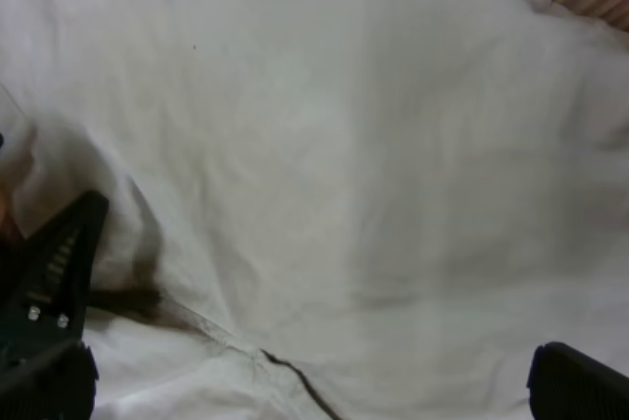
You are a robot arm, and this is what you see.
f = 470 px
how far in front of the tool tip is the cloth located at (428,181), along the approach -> 137 mm
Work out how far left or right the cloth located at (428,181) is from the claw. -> 56 mm right
